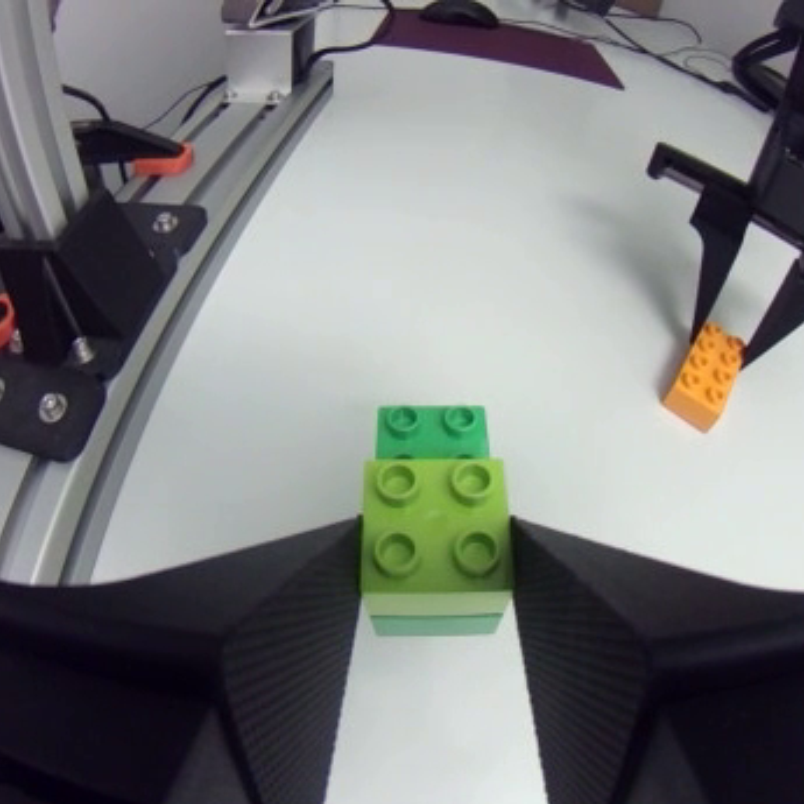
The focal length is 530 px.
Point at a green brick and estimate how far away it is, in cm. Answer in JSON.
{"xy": [427, 432], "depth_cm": 14.6}
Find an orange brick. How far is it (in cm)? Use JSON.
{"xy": [695, 397], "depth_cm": 26.6}
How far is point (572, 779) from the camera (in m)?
0.059
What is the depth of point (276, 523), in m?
0.210
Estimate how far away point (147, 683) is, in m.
0.037
